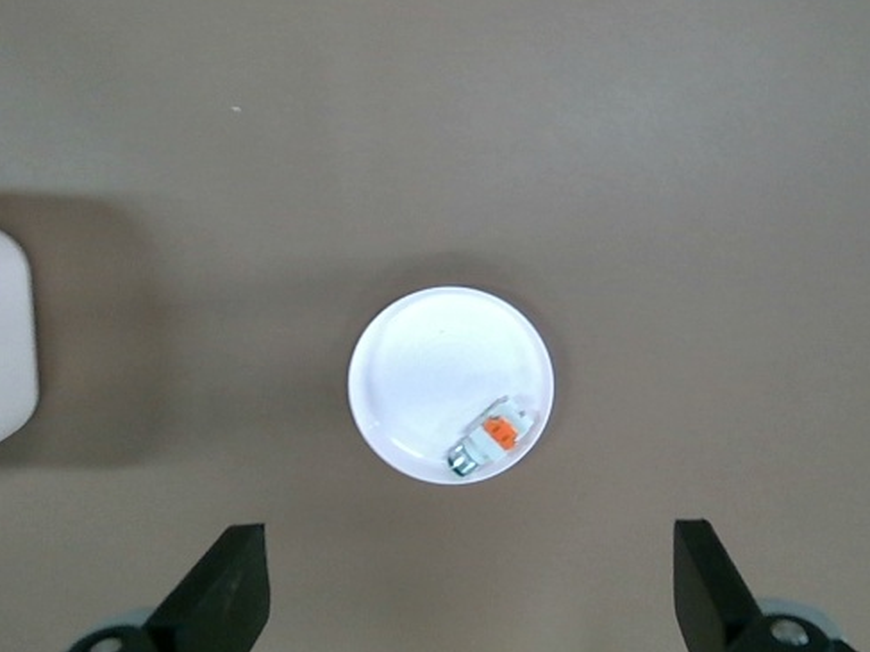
* **the white plate at x=447, y=351 - width:** 18.4 cm
